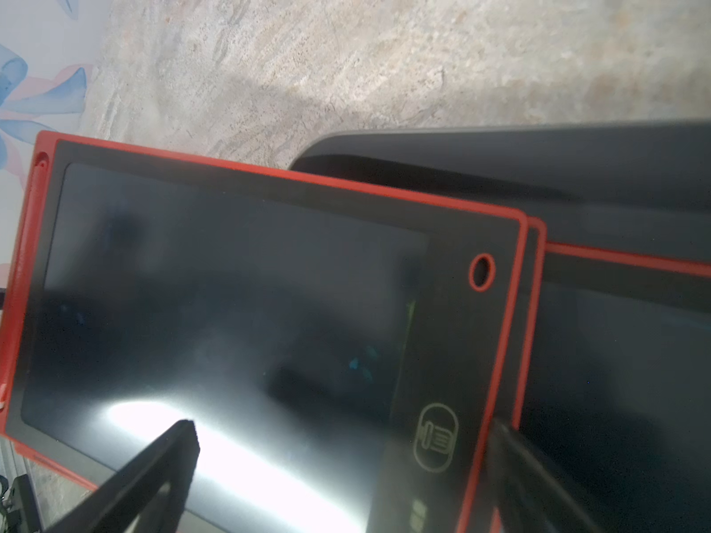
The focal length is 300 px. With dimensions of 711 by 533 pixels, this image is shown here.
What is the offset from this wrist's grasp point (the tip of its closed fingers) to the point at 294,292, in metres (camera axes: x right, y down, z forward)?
(-0.018, -0.042, 0.006)

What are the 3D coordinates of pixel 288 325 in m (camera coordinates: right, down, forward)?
(-0.023, 0.019, 0.101)

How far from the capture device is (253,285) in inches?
4.15

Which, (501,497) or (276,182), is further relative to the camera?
(276,182)

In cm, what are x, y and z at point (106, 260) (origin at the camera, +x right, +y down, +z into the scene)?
(-10.5, -0.2, 12.2)

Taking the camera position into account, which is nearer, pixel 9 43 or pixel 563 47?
pixel 563 47

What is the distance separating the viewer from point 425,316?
0.294 ft

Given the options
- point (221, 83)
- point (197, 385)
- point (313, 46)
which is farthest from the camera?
point (221, 83)

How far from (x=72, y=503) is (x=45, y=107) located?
0.449 m

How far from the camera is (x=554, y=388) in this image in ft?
0.302

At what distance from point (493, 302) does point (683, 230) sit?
0.051 m

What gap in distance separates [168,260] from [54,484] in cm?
39.4

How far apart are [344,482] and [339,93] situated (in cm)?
17.3

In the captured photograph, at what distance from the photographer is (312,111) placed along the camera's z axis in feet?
0.587

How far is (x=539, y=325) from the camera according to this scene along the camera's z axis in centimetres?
9.5

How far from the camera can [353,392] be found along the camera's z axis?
3.68 inches

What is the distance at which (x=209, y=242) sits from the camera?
11.1 centimetres

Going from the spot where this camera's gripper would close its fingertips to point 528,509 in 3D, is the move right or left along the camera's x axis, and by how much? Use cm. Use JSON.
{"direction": "right", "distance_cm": 4.4}

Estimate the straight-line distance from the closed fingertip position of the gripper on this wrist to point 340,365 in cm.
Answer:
2.1

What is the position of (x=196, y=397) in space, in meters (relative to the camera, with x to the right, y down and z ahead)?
(-0.058, 0.044, 0.106)

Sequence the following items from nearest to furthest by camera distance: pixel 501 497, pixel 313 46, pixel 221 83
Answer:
pixel 501 497 < pixel 313 46 < pixel 221 83

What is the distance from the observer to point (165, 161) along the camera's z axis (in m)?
0.118

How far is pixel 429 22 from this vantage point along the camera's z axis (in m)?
0.147

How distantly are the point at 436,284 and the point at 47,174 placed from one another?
0.178m

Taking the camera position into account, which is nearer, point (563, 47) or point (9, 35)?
point (563, 47)

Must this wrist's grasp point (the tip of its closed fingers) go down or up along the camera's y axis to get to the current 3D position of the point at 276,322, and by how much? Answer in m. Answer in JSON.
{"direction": "up", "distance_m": 0.033}

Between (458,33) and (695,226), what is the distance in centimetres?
11.5
